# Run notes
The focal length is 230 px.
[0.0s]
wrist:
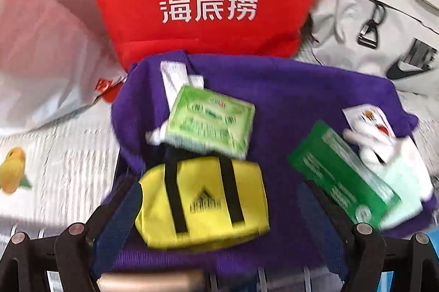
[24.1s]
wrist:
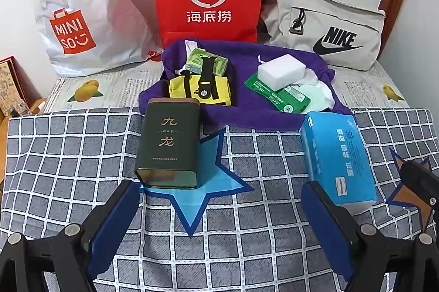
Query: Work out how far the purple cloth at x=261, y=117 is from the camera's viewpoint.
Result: 0.359 meters
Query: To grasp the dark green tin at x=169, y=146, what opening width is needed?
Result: 0.081 meters
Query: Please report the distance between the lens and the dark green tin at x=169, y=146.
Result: 0.281 meters
